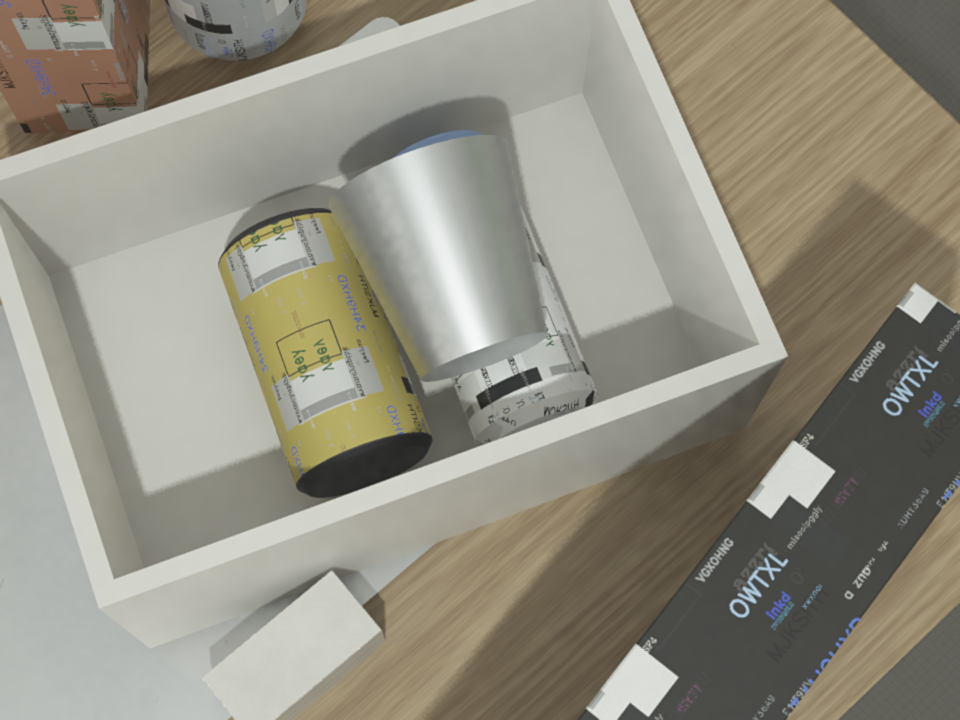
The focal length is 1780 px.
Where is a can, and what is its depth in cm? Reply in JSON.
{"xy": [323, 354], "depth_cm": 79.4}
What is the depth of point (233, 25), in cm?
86.9
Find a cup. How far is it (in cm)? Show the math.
Position in the image: (446, 253)
Endpoints: (410, 152), (482, 367)
Span in the image = sqrt((482 - 410)^2 + (367 - 152)^2) = 227 px
Real span ≈ 10.3 cm
Distance from the camera = focal length * real span / span in the image = 1780 * 10.3 / 227 = 80.8 cm
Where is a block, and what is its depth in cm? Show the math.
Position in the image: (296, 655)
Endpoints: (230, 712), (360, 605)
Span in the image = sqrt((360 - 230)^2 + (712 - 605)^2) = 168 px
Real span ≈ 7.3 cm
Distance from the camera = focal length * real span / span in the image = 1780 * 7.3 / 168 = 77.3 cm
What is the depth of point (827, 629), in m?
0.62
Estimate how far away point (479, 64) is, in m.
0.83
